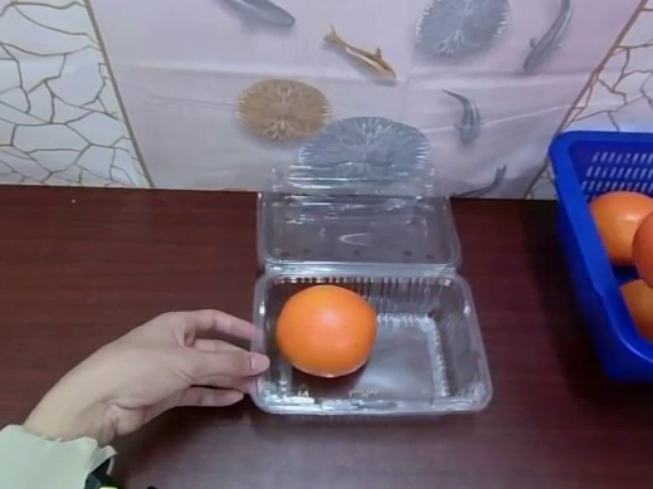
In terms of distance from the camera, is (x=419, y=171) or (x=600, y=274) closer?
(x=600, y=274)

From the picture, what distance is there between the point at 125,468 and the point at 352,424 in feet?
0.575

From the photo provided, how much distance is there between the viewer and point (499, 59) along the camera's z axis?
1.556 ft

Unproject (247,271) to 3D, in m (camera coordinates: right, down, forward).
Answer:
(-0.076, 0.029, 0.582)

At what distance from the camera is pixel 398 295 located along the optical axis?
51.9 cm

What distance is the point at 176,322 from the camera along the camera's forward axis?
430 mm

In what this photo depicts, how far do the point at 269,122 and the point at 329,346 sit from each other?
0.741 feet

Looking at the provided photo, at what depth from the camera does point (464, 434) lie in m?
0.465

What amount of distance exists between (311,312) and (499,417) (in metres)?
0.178

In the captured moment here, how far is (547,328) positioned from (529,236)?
0.396 ft

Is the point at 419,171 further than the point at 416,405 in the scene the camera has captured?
Yes

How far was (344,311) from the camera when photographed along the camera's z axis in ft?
1.494

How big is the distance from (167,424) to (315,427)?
0.118 meters

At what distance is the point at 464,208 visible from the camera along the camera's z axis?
65.5 centimetres

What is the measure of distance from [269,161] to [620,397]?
38.3 cm

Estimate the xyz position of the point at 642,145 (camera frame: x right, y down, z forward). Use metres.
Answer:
(0.289, -0.100, 0.562)

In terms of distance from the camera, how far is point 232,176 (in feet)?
1.997

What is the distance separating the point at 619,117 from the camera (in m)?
0.559

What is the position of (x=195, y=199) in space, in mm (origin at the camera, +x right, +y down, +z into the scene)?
(-139, -52, 643)

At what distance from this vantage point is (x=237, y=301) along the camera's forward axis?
0.558 meters
